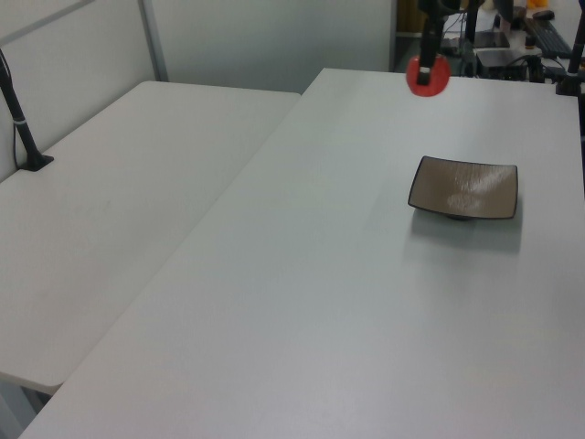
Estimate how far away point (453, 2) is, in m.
0.923
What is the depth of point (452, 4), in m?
0.924
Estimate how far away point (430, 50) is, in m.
0.944
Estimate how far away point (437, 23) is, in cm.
94.2
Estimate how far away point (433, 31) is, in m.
0.932
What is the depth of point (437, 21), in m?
0.940
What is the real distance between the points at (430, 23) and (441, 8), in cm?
2.9
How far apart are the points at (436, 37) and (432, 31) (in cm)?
1.4
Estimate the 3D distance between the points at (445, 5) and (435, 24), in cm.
3.3
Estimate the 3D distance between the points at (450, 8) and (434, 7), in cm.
2.6
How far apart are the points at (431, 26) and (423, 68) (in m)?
0.073
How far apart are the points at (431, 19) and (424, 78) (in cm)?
10.2
